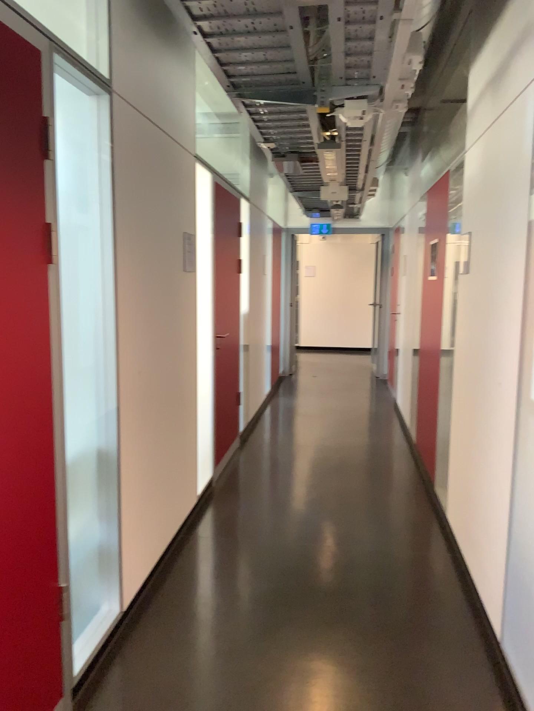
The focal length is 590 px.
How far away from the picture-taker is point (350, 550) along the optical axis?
3.19 meters

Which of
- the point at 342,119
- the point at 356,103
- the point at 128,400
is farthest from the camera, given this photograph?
the point at 342,119

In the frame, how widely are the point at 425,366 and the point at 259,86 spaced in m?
2.31

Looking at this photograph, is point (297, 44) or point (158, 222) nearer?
point (297, 44)

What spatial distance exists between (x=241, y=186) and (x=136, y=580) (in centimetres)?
321

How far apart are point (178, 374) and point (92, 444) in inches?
39.4

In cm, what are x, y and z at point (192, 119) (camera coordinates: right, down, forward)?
(-44, -134, 341)

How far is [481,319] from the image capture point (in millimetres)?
2633

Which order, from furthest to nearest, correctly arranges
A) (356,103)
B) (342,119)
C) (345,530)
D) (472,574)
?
(345,530), (342,119), (356,103), (472,574)

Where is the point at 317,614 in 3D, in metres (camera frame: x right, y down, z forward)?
(0.21, 1.14, 2.59)

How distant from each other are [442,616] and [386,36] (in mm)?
2346

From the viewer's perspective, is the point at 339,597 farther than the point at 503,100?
Yes

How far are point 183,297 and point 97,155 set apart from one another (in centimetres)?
120

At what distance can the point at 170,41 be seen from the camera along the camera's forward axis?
9.73ft

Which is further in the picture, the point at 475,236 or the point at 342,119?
the point at 342,119

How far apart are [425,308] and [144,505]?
249 cm

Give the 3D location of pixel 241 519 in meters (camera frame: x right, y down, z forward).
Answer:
(-0.16, 1.00, 3.58)

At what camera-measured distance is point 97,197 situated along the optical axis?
2.23m

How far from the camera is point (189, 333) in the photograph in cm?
348

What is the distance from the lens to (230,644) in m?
2.38

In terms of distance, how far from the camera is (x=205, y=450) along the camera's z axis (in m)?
3.96

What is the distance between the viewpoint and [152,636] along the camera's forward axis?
2.42 meters

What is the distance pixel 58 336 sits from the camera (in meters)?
1.82
